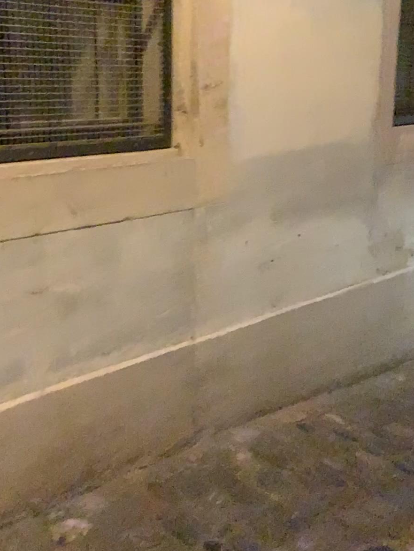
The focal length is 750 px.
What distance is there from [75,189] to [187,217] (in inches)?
18.1

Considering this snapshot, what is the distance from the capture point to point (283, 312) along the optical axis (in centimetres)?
277

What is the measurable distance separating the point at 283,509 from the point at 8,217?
1123 mm

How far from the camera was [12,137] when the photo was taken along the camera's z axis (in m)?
1.91

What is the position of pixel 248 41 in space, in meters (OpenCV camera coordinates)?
(0.13, -0.75, 2.36)

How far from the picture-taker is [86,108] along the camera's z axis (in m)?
2.07

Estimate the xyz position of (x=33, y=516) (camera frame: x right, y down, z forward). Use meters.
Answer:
(-0.46, 0.64, 2.02)

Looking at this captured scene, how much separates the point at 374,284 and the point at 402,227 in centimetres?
32

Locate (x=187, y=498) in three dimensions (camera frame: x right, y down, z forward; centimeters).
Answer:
(-6, 64, 218)

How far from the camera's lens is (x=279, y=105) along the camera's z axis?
255 cm

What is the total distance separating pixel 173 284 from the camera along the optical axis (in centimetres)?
233

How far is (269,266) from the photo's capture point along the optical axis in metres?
2.67

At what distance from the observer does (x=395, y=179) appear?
128 inches

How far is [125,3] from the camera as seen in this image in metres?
2.11

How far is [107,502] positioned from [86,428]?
0.69 feet

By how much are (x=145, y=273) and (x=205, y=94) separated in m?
0.58

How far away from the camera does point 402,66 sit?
3297 millimetres
